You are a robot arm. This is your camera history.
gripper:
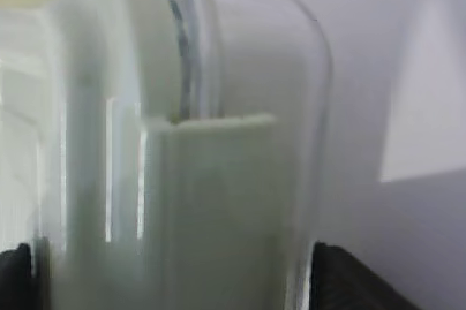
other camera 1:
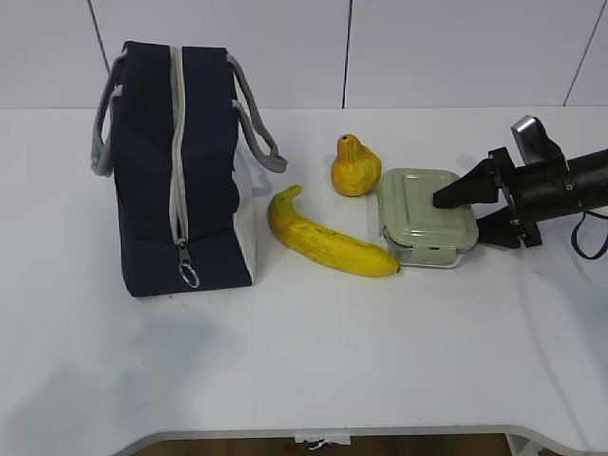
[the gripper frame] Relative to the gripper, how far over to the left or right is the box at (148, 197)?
left by 0.3 centimeters
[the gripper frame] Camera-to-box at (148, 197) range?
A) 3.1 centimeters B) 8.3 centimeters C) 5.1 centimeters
B)
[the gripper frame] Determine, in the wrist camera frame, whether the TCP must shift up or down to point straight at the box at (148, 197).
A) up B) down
A)
